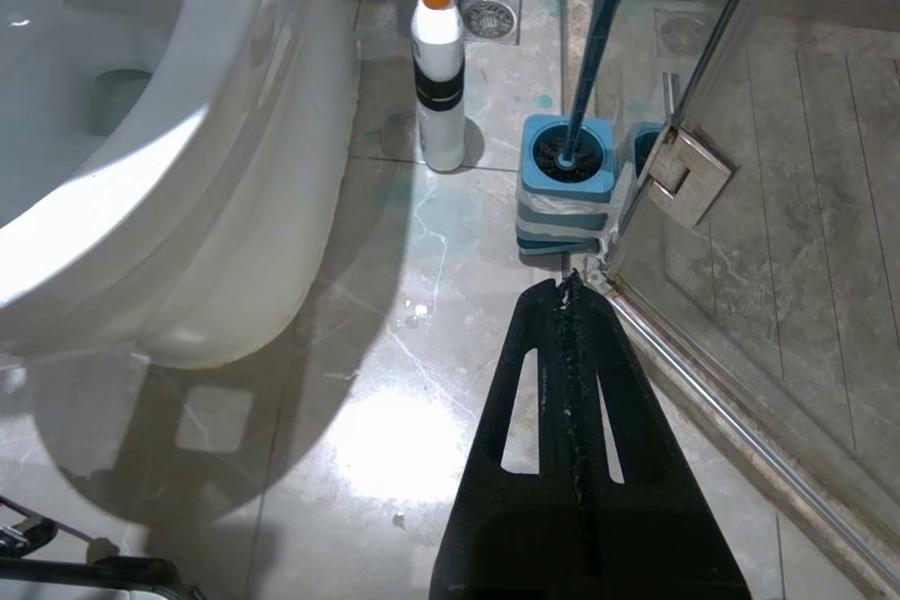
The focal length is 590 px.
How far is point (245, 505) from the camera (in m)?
0.662
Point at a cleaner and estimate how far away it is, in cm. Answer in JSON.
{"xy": [440, 91], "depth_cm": 66.6}
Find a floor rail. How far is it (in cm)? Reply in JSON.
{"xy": [783, 474], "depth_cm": 64.1}
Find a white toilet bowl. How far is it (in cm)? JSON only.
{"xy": [144, 183], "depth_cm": 34.4}
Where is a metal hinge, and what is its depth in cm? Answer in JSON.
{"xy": [688, 170], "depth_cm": 48.4}
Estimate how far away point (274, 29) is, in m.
0.433
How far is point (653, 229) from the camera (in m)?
0.572
